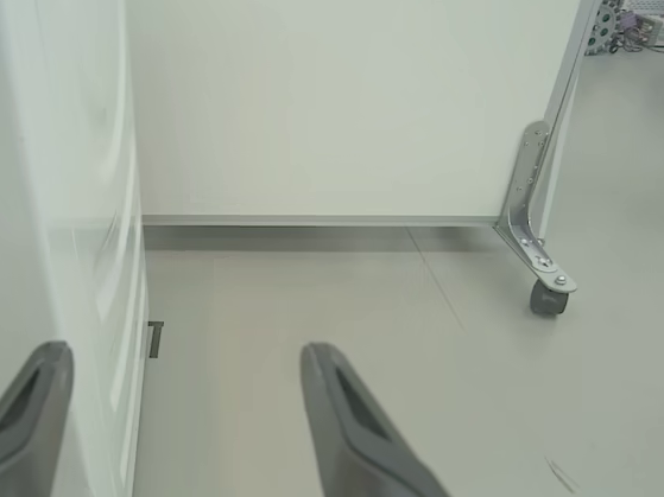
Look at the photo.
1. distance the spot at (254, 205) and the spot at (645, 216)
[centimetres]
81.4
2. How far off is the spot at (254, 205) from whoever took this picture in centimetres?
94.7
3. Can you estimate how far the spot at (472, 394) is from the spot at (470, 344) in centimetres?
10.7
4. Does the camera see the spot at (472, 394) at a greater distance than the spot at (326, 261)?
nope
5. What is the distance between the camera and the spot at (467, 160) in centimetres?
99.4
6. For this image, determine the depth of the spot at (645, 216). [centimetres]
134.5
7. Identify whichever of the spot at (470, 344) and the spot at (624, 246) lies farther from the camera.
spot at (624, 246)
